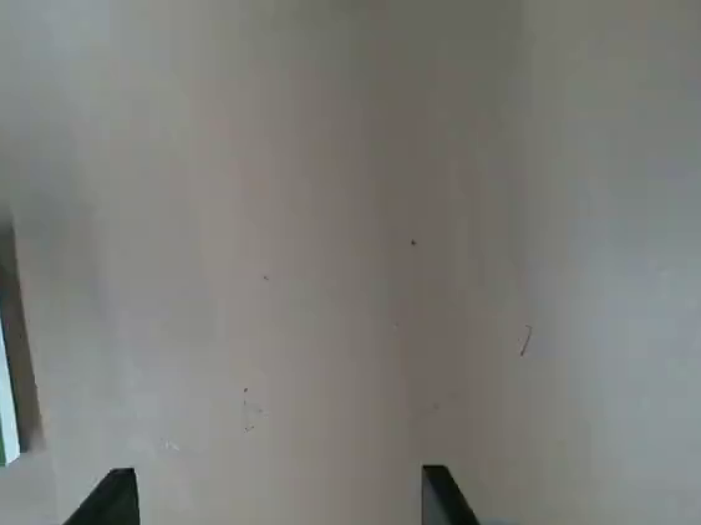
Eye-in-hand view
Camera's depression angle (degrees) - 86°
